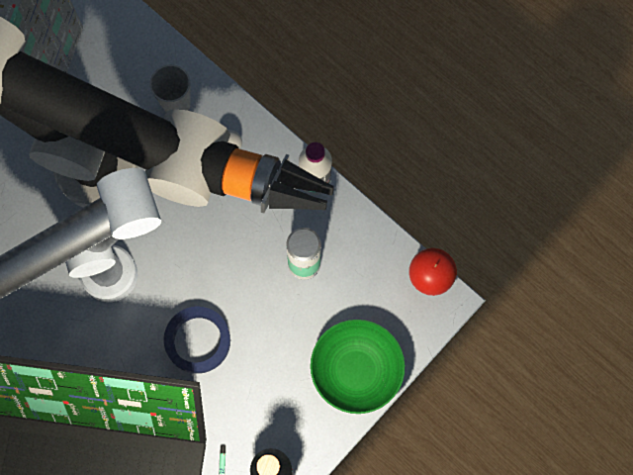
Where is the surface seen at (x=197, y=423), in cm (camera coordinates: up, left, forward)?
(-27.7, 17.8, 155.1)

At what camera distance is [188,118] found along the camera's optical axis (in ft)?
4.993

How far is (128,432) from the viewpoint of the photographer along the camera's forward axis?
5.315 feet

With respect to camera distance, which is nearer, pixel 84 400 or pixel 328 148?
pixel 84 400

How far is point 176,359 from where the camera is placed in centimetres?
164.1

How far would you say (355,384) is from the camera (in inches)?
65.02

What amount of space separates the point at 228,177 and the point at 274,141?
0.269 m

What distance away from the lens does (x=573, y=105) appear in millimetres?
2792

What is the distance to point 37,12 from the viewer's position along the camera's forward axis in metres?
1.592

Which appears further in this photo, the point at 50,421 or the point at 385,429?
the point at 385,429

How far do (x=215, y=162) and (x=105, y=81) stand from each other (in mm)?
389

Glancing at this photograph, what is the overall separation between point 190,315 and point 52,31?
510mm

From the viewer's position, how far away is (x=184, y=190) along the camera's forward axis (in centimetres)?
151.7

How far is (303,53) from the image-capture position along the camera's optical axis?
2.828 meters

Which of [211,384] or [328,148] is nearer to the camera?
[211,384]

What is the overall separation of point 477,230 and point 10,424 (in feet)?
4.703

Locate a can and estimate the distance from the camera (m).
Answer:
(304, 253), 1.573 m

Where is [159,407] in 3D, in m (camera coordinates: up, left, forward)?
(-0.248, 0.229, 1.516)
